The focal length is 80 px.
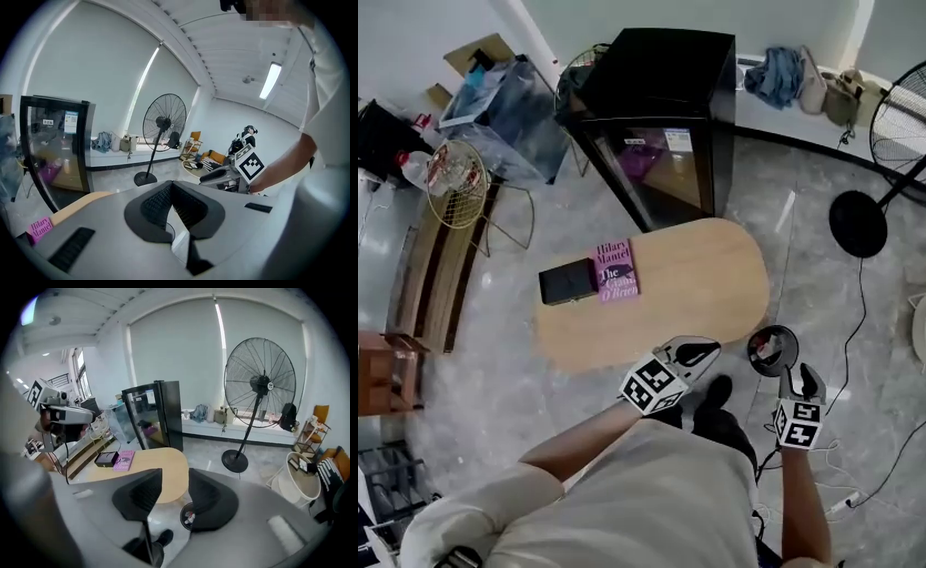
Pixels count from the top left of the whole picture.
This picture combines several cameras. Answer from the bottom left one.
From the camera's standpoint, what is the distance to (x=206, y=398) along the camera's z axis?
135.6 centimetres

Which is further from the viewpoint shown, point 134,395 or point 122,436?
point 122,436

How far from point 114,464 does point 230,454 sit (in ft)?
4.872

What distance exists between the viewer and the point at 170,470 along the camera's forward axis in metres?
0.604

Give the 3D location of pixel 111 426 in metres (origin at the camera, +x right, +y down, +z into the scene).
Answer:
(-1.396, -0.058, 1.569)

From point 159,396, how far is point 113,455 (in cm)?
70.5

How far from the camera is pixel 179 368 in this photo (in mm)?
1218

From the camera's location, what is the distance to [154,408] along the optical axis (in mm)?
657

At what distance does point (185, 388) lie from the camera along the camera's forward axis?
1.375 metres

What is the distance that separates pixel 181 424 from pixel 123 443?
1446mm

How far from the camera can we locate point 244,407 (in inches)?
44.90

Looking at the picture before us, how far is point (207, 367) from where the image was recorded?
1.075m

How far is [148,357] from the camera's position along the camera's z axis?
124.1 centimetres

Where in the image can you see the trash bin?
(187, 515)

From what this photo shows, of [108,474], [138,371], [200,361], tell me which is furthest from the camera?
[138,371]

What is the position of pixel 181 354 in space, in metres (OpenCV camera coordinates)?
(0.110, -1.196, 1.077)

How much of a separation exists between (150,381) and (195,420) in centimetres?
116.2

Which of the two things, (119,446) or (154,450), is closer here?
(154,450)
